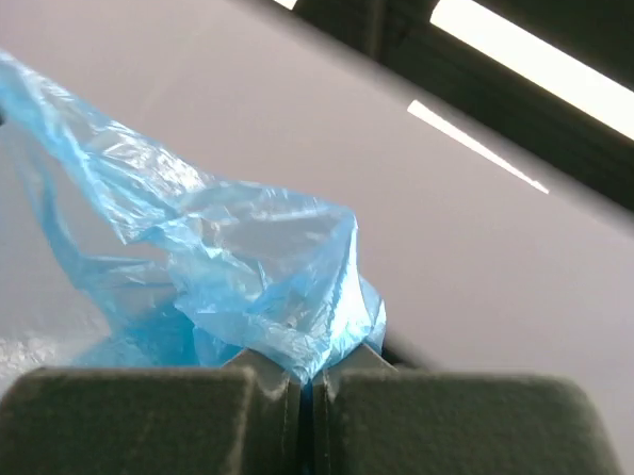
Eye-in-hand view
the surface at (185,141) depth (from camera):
58.7 centimetres
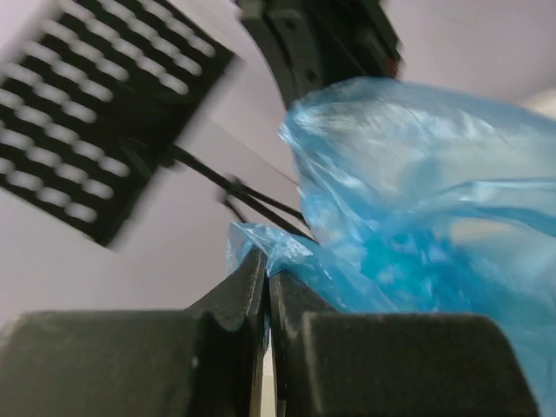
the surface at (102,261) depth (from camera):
70.3 centimetres
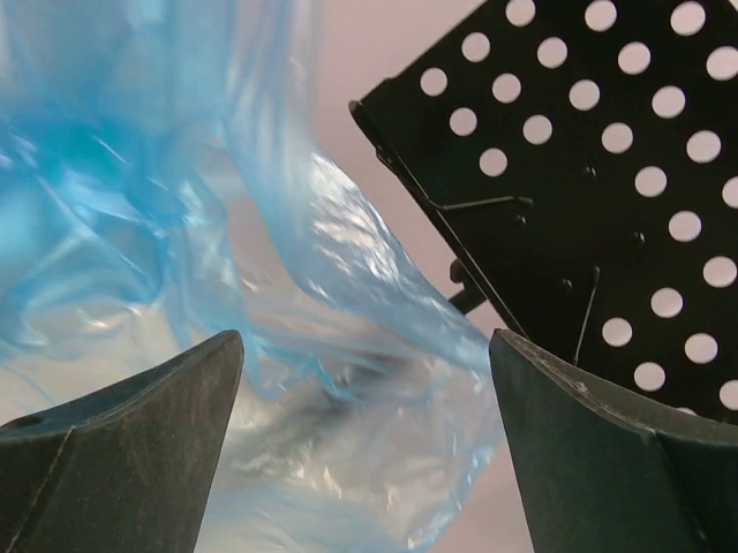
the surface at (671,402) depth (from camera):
35.5 centimetres
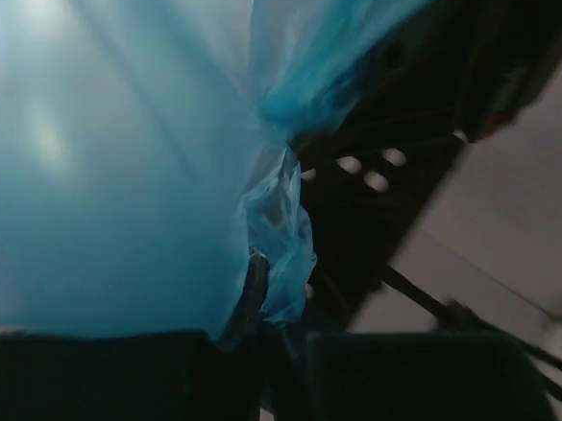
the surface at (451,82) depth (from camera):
14.3 centimetres
